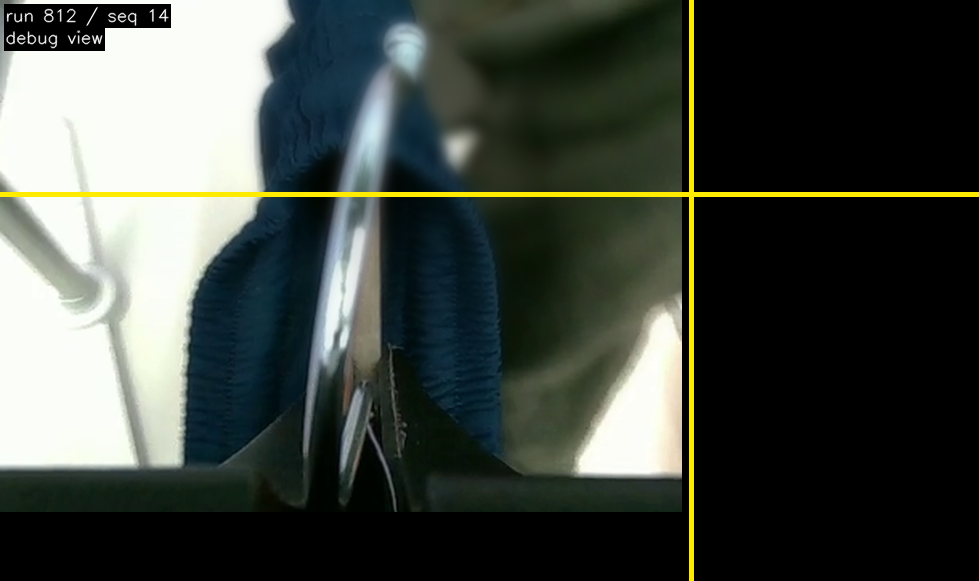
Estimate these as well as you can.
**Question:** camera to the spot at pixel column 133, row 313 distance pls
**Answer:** about 21.2 in

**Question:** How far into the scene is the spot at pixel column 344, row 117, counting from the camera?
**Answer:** about 5.9 in

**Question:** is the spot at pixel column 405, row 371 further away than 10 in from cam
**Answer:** no

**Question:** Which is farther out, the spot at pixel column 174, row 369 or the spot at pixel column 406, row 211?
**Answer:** the spot at pixel column 174, row 369

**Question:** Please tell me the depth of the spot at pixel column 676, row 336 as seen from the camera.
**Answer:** about 20.9 in

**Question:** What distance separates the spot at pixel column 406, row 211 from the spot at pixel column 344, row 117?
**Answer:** about 1.2 in

